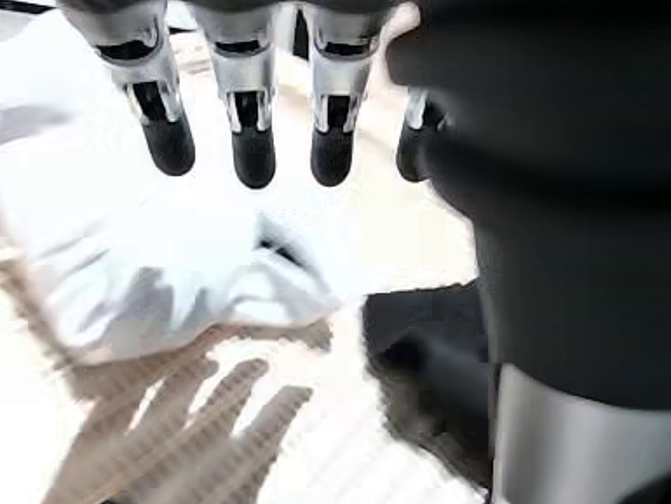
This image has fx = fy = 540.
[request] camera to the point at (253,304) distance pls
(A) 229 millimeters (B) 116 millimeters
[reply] A
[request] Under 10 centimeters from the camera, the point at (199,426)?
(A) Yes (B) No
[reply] B
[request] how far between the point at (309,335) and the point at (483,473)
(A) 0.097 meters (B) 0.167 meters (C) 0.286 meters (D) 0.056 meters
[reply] A
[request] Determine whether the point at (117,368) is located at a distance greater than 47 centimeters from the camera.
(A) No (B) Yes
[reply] A
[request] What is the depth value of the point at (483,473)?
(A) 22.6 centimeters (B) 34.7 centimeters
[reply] A
